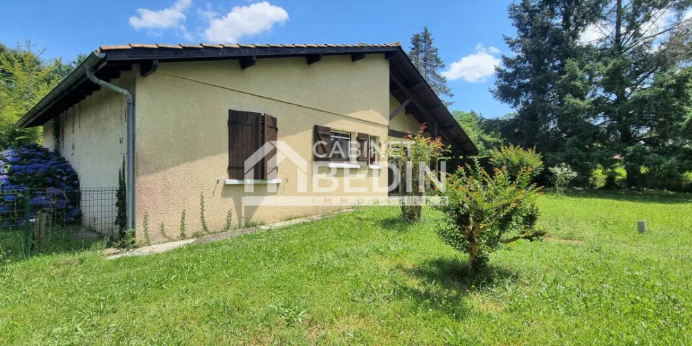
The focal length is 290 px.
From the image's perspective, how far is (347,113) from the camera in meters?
10.2

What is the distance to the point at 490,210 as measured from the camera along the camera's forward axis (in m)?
3.32

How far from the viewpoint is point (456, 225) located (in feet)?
12.1

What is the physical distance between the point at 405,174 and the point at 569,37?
20.3 m

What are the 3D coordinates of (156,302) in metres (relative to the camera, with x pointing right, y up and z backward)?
(-2.11, -1.43, -3.22)

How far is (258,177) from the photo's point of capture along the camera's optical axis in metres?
7.46

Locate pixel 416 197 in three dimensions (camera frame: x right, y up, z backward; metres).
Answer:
(1.75, -0.61, -7.20)

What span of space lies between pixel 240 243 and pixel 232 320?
2893mm

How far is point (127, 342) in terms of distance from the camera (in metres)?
2.49

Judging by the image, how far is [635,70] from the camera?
17.3m

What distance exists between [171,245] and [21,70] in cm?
1805

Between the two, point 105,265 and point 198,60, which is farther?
point 198,60

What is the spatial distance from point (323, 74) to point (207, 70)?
3745 mm

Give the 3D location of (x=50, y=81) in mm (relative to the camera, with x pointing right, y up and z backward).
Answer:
(-17006, 5283, -16688)

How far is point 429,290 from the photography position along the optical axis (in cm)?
340

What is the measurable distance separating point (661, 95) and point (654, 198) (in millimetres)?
5350

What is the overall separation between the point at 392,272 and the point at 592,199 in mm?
13523

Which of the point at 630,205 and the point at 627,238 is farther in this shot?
the point at 630,205

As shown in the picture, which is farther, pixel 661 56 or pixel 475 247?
pixel 661 56

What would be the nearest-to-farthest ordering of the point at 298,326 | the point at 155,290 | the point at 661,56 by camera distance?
the point at 298,326, the point at 155,290, the point at 661,56

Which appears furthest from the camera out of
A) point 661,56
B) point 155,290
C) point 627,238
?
point 661,56

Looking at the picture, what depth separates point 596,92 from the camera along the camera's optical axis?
1811 cm

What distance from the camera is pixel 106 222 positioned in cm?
620
